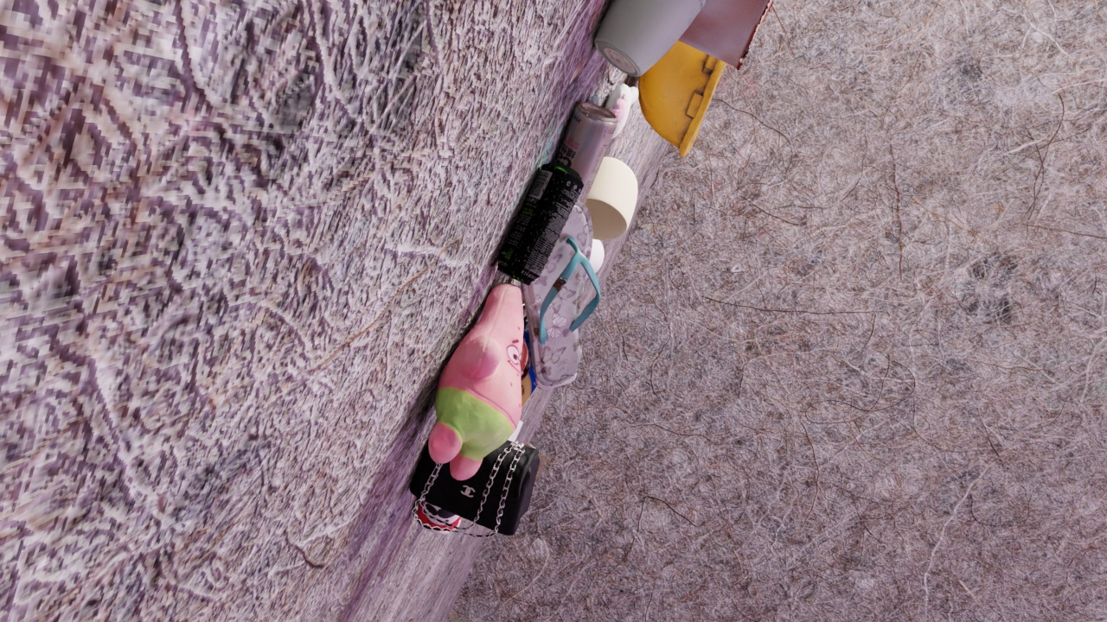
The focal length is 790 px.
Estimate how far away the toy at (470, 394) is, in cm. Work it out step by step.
Edges: (499, 284), (465, 480)
True size ~ 22.9 cm
Apparent size = sqrt((499 - 465)**2 + (480 - 284)**2) = 199 px
Depth = focal length * true size / apparent size = 790 * 22.9 / 199 = 90.9 cm
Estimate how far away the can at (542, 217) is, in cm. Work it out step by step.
Edges: (567, 168), (512, 277)
True size ~ 13.8 cm
Apparent size = sqrt((567 - 512)**2 + (277 - 168)**2) = 122 px
Depth = focal length * true size / apparent size = 790 * 13.8 / 122 = 89.4 cm
